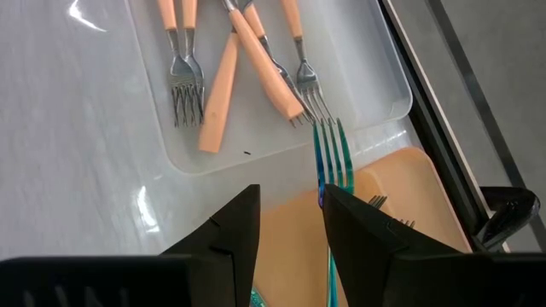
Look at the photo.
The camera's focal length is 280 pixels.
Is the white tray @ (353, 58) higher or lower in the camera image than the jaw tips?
higher
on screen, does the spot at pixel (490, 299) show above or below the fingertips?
below
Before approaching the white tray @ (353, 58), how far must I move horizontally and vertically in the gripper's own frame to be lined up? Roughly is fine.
7 cm right, 5 cm up
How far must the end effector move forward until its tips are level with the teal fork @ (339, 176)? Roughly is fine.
8 cm
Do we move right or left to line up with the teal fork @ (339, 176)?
right
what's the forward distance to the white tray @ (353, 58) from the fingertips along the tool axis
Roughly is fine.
19 cm
